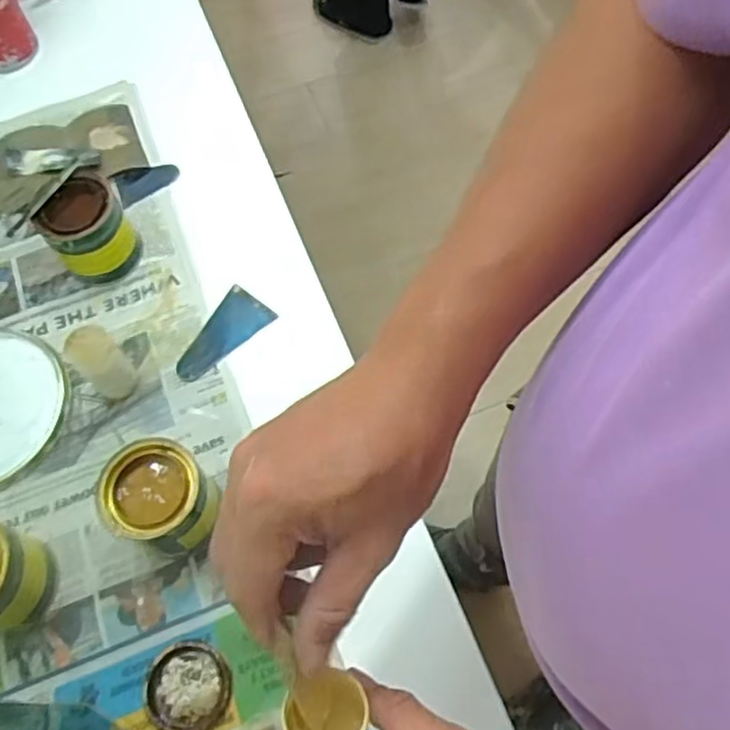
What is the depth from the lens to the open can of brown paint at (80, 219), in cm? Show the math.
Edges: (59, 187), (127, 274)
Physical size across the view ≈ 9.8 cm
Size in pixels = √((127 - 59)² + (274 - 187)²) = 110 px
Focal length ≈ 690 px
Depth = focal length · physical size / size in pixels = 690 · 9.8 / 110 = 61.5 cm
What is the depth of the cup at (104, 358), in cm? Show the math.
Edges: (72, 332), (132, 392)
Physical size across the view ≈ 7.1 cm
Size in pixels = √((132 - 72)² + (392 - 332)²) = 85 px
Depth = focal length · physical size / size in pixels = 690 · 7.1 / 85 = 57.6 cm
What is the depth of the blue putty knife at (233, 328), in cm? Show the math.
Edges: (250, 294), (183, 382)
Physical size across the view ≈ 9.9 cm
Size in pixels = √((250 - 183)² + (382 - 294)²) = 111 px
Depth = focal length · physical size / size in pixels = 690 · 9.9 / 111 = 61.5 cm
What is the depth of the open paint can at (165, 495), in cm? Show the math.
Edges: (95, 495), (221, 495)
Physical size across the view ≈ 9.4 cm
Size in pixels = 221 - 95 = 126 px
Depth = focal length · physical size / size in pixels = 690 · 9.4 / 126 = 51.5 cm
